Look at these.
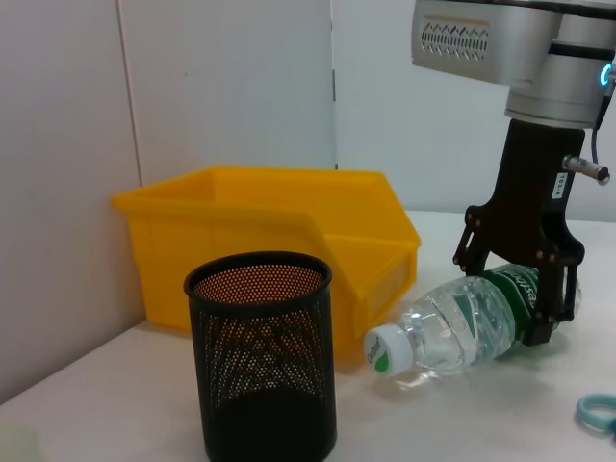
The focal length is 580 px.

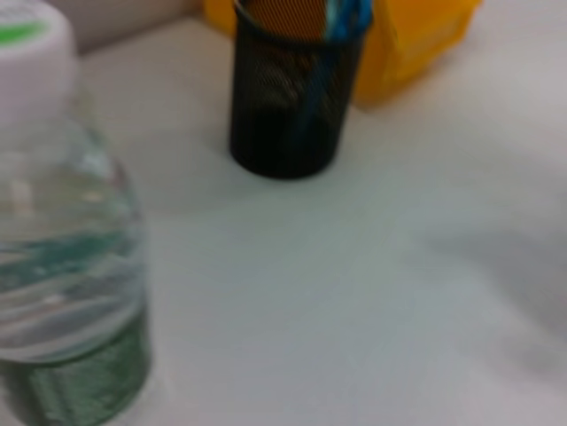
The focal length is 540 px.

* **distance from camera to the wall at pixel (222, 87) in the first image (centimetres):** 61.6
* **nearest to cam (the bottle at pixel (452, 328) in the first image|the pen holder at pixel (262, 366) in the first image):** pen holder
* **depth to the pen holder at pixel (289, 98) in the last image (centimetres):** 33.3
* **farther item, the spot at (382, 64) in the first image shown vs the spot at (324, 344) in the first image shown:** spot at (382, 64) in the first image shown
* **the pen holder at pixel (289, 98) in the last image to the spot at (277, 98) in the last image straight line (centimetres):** 0.7
